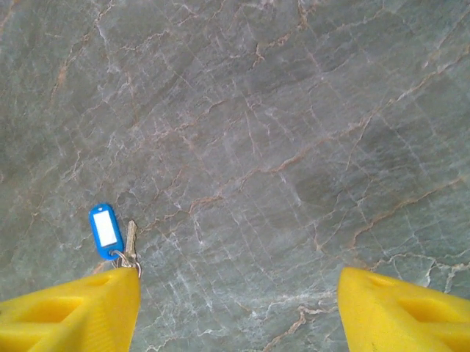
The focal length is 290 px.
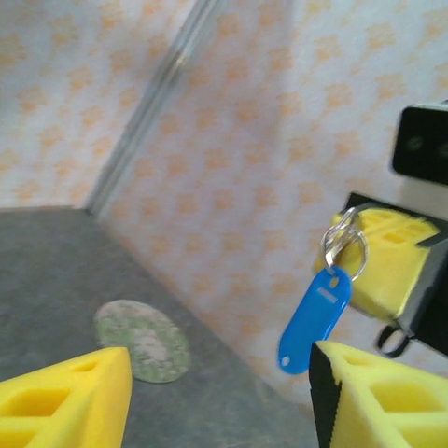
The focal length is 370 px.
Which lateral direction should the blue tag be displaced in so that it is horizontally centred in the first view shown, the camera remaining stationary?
right
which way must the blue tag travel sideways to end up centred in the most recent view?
left
